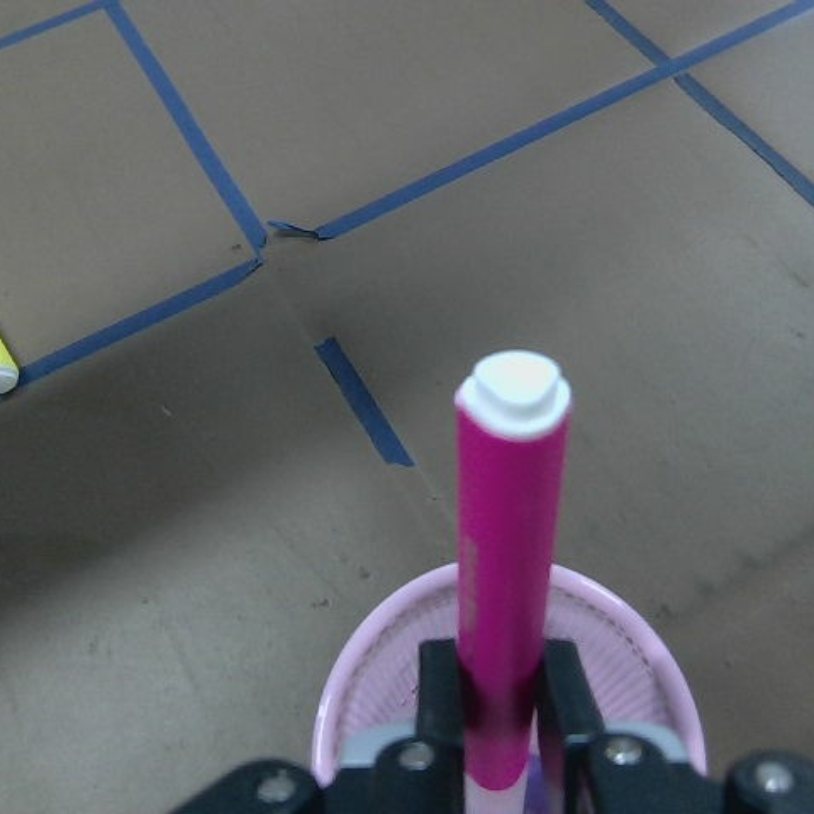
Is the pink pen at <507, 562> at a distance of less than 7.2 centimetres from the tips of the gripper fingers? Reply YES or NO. YES
